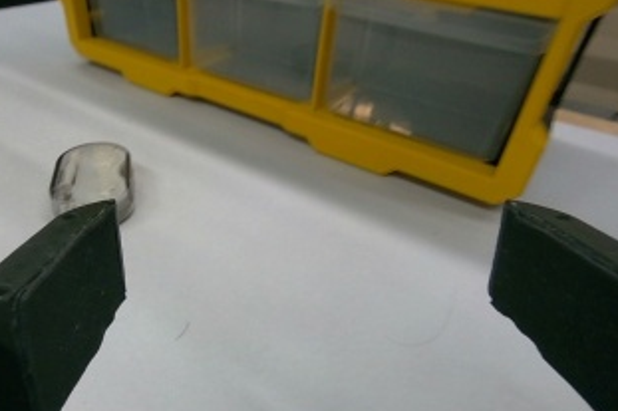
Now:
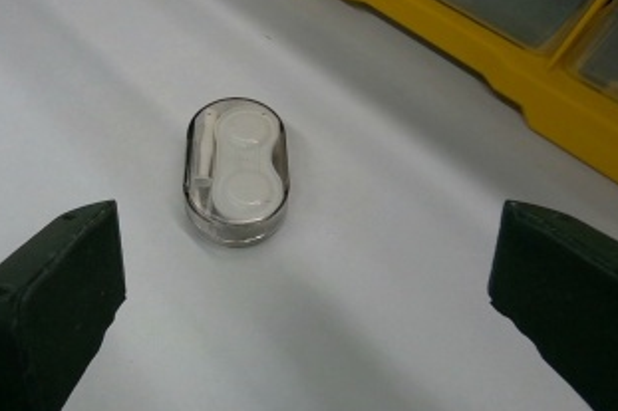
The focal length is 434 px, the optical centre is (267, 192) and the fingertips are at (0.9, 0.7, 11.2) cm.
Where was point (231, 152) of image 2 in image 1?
[89, 171]
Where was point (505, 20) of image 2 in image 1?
[283, 88]
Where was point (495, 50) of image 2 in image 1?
[281, 106]
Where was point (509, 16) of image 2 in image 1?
[284, 85]
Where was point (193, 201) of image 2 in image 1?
[58, 199]
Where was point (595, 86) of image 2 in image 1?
[344, 116]
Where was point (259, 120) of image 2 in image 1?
[111, 152]
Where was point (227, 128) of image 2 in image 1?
[87, 158]
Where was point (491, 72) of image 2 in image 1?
[283, 120]
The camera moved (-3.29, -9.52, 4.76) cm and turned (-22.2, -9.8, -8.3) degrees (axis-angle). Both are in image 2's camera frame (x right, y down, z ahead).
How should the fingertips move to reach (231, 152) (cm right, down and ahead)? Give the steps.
In image 1: (89, 171)
Lens distortion: small
With the camera's turn undone = (89, 171) rotated by (22.2, 9.8, 8.3) degrees = (175, -26)
Shift in y = -26 - 152 = -178 px
Pixels from centre = -26 - 192 = -218 px
Depth = (focal length * move down - pixels from centre * move ahead) / shift = (434 * (-9.52) - (-218) * 4.76) / (-178) = (-4131.68 - (-1037.68)) / (-178) = -3094 / (-178) = 17.4 cm
Right of the camera = (x - centre x) * depth / focal length = (231 - 267) * 17.4 / 434 = -1.4 cm
Down from the camera = (y - centre y) * depth / focal length = (152 - 192) * 17.4 / 434 = -1.6 cm
Offset = (right, down, depth) - fingertips = (-1.4, -1.6, 17.4) - (0.9, 0.7, 11.2) = (-2.3, -2.3, 6.2) cm
Between the fingers? no
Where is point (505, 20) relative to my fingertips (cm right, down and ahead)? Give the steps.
In image 1: (283, 88)
Lens distortion: small
With the camera's turn undone = (283, 88) rotated by (22.2, 9.8, 8.3) degrees = (403, -115)
Shift in y = -115 - 20 = -135 px
Pixels from centre = -115 - 192 = -307 px
Depth = (focal length * move down - pixels from centre * move ahead) / shift = (434 * (-9.52) - (-307) * 4.76) / (-135) = (-4131.68 - (-1461.32)) / (-135) = -2670.36 / (-135) = 19.8 cm
Right of the camera ~ 11.0 cm
Down from the camera ~ -7.9 cm
Offset = (right, down, depth) - fingertips = (11.0, -7.9, 19.8) - (0.9, 0.7, 11.2) = (10.1, -8.6, 8.6) cm
Between the fingers? no
